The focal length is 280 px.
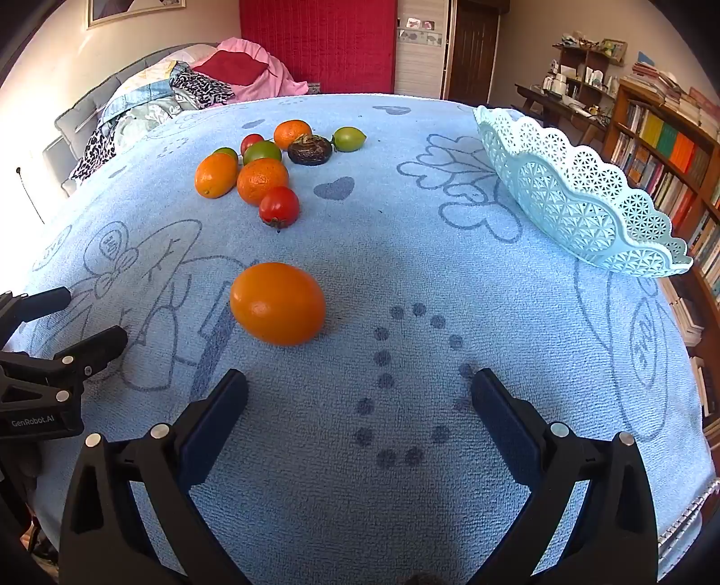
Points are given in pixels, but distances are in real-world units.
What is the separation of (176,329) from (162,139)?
1.431ft

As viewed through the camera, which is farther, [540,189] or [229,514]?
[540,189]

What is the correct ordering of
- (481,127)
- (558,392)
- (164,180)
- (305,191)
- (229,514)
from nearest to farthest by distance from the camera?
(229,514) → (558,392) → (481,127) → (305,191) → (164,180)

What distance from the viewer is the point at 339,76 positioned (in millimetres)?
2260

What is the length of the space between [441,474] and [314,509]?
0.162 ft

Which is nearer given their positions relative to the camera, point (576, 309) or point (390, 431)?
point (390, 431)

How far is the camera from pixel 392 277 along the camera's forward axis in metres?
0.148

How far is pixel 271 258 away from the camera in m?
0.159

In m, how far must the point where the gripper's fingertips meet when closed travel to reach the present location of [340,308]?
0.032

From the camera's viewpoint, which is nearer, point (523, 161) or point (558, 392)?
point (558, 392)

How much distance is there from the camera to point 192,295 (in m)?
0.141

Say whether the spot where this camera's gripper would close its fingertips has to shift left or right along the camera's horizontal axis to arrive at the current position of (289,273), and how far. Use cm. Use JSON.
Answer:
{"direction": "left", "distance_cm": 2.9}

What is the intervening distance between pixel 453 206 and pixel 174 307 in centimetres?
19.8

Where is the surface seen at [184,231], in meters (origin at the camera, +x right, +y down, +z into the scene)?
(-0.131, -0.048, 0.178)

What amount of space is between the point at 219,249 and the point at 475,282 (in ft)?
0.518

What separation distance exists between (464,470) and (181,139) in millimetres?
505

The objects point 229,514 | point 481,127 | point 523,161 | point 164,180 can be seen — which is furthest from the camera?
point 164,180

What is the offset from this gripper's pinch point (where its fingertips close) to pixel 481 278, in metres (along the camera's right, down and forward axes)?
(0.068, -0.046, 0.014)

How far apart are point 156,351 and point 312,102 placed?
48.3 cm

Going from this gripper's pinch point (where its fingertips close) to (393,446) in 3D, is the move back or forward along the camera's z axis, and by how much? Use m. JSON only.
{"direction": "back", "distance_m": 0.034}

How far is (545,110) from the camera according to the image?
5.605 feet

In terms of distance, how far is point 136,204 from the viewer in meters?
0.209

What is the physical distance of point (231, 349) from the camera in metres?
0.122

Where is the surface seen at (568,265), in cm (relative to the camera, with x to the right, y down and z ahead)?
(14.0, -2.0, 14.3)

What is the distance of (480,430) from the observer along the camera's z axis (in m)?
0.095

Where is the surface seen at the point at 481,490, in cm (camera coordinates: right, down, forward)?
(4.8, 7.5, 7.9)

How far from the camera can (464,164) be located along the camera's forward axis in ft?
0.770
